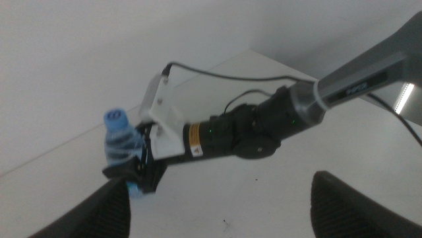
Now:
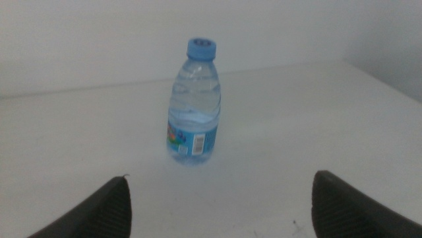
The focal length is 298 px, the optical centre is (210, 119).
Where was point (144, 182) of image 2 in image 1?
hidden
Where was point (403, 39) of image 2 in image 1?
[295, 14]
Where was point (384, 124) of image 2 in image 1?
hidden
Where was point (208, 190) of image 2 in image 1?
[161, 213]
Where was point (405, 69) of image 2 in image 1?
[302, 39]
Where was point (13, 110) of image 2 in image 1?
out of view
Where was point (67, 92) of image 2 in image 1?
[26, 164]
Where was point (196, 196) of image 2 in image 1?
[153, 221]
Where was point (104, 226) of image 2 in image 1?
on the gripper
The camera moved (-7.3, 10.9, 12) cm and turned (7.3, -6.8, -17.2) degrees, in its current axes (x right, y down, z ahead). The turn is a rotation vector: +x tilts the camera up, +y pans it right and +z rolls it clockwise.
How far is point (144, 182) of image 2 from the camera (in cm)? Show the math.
In image 1: hidden, so can't triangulate
Depth by eye ≈ 36.5 cm
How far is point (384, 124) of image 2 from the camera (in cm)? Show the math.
In image 1: hidden, so can't triangulate
Depth by eye ≈ 56.5 cm
